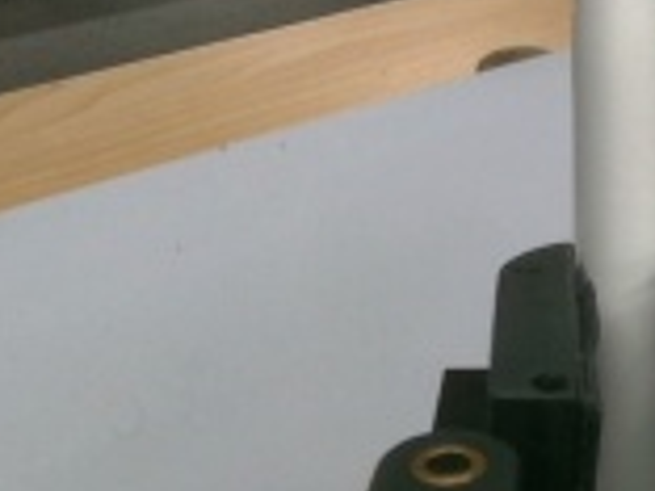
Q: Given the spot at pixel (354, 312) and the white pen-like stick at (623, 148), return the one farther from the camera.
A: The spot at pixel (354, 312).
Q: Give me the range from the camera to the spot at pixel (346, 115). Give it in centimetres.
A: Roughly 35.1 centimetres.
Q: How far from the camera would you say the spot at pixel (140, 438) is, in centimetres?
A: Roughly 25.3 centimetres.
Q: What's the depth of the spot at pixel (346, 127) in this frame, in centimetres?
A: Roughly 34.5 centimetres.
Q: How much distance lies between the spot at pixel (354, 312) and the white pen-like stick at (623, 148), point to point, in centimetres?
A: Roughly 19.4 centimetres.
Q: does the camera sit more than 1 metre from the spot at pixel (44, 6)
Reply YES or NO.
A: YES.
